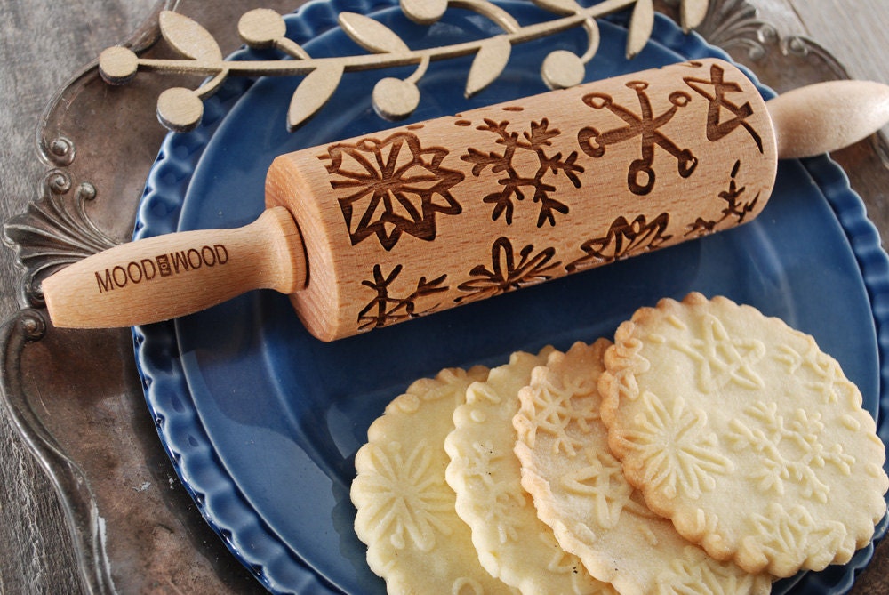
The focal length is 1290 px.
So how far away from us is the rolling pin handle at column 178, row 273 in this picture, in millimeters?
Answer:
366 mm
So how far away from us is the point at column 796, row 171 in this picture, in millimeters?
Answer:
455 mm
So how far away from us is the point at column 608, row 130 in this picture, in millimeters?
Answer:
391 mm
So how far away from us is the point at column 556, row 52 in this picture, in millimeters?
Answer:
444 mm
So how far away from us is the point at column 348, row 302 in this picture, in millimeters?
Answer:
370 mm
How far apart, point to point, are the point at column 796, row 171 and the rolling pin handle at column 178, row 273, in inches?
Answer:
8.8 in
